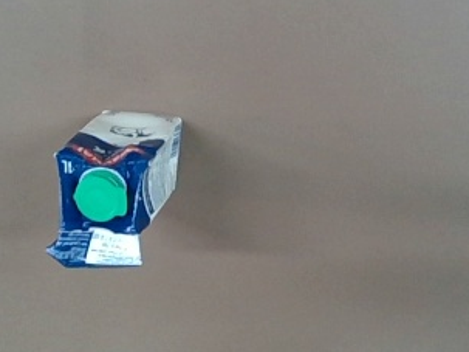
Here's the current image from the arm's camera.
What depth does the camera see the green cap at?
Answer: 0.374 metres
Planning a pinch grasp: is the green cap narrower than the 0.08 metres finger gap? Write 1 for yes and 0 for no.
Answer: 1
